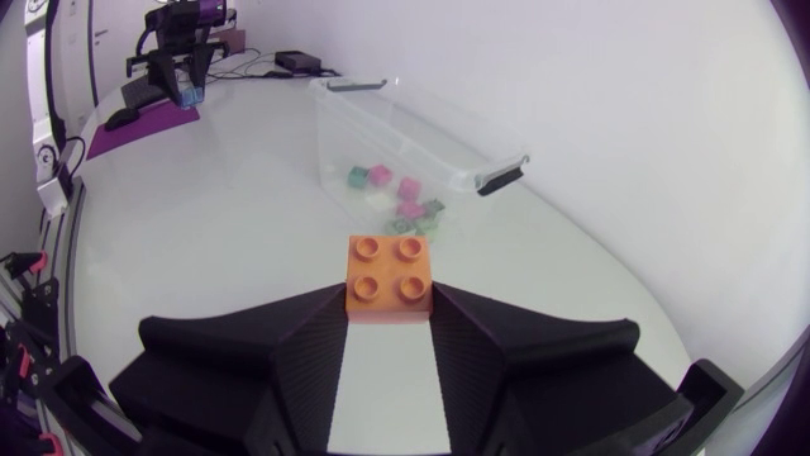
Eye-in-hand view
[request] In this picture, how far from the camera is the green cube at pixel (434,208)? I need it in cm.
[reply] 28.3 cm.
